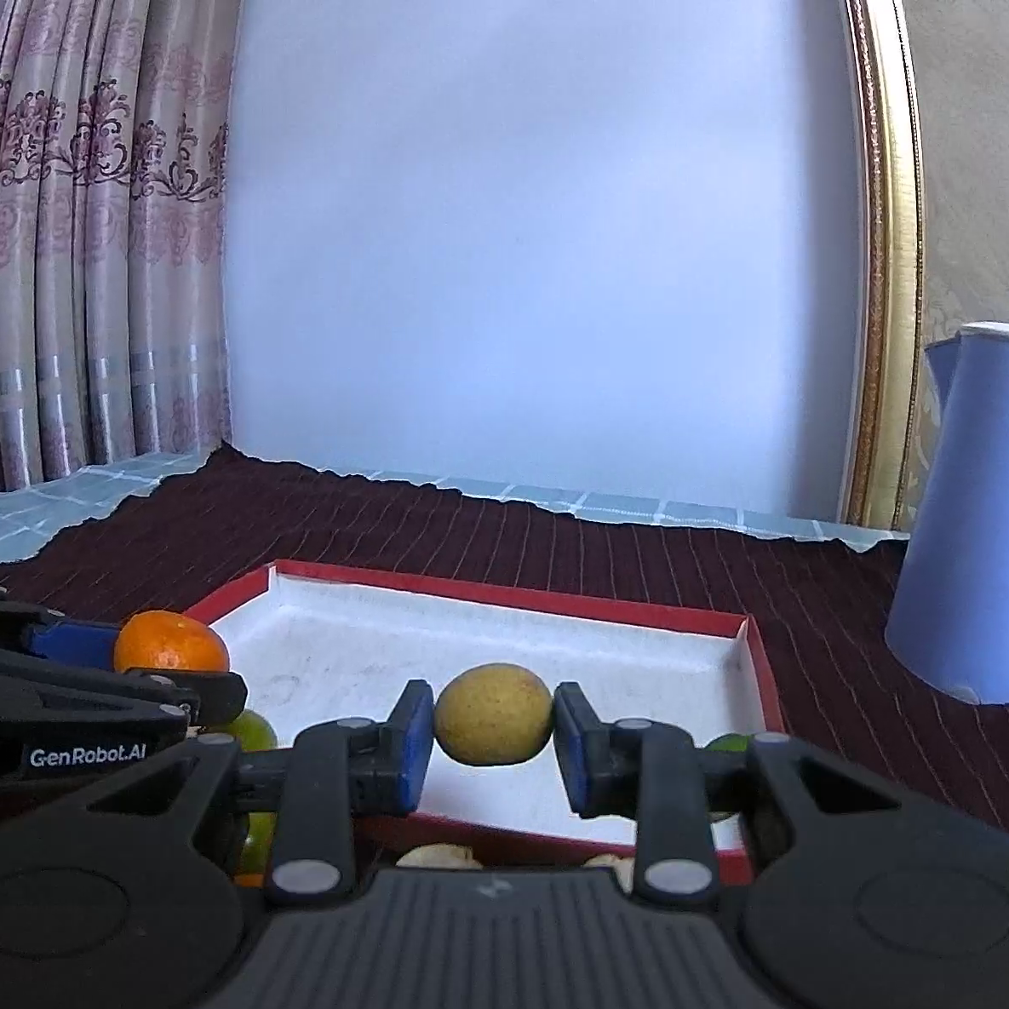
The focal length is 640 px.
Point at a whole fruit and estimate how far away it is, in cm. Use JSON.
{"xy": [493, 716], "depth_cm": 13.2}
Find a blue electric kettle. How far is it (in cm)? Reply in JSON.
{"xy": [999, 597], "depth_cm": 29.0}
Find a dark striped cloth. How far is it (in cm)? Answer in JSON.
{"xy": [942, 751], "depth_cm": 26.3}
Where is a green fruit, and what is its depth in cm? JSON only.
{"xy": [256, 728], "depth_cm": 25.2}
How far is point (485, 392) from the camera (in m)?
1.027
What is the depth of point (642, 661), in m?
0.365
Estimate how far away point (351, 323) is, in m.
1.104
